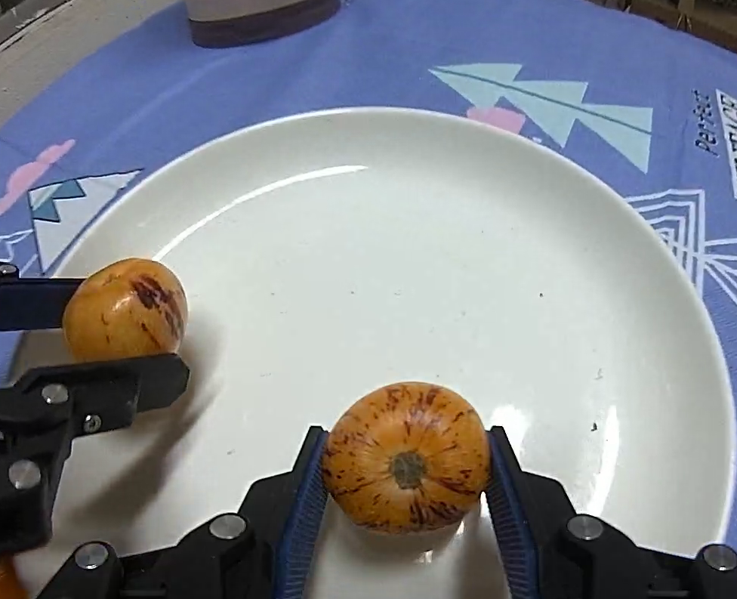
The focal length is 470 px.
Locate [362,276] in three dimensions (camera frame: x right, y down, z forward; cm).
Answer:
(-0.2, -0.9, 18.5)

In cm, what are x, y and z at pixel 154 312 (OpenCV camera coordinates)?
(-6.4, 0.3, 12.8)

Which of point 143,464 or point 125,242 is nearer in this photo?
point 143,464

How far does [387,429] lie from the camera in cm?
10.4

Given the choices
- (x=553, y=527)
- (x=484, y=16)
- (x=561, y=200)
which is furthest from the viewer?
(x=484, y=16)

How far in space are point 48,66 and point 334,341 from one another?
4.429 feet

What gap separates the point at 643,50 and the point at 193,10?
0.428m

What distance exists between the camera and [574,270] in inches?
6.77

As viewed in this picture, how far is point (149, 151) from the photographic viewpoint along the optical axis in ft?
0.908

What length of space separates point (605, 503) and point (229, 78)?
367 millimetres

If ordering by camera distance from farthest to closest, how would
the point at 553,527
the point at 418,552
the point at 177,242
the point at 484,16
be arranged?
1. the point at 484,16
2. the point at 177,242
3. the point at 418,552
4. the point at 553,527

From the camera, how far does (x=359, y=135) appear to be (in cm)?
20.8

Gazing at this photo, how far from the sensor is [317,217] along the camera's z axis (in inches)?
8.06

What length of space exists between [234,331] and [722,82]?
17.86 inches

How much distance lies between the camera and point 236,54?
1.183 ft

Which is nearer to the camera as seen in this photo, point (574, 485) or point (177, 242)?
point (574, 485)

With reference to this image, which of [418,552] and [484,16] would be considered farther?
[484,16]

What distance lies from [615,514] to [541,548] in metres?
0.072

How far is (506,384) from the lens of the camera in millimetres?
154

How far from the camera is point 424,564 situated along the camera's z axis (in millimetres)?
121

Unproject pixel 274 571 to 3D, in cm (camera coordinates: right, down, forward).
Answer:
(-1.7, 4.6, 6.8)

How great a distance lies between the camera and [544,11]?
0.380m

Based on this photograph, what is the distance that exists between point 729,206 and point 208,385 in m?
0.288
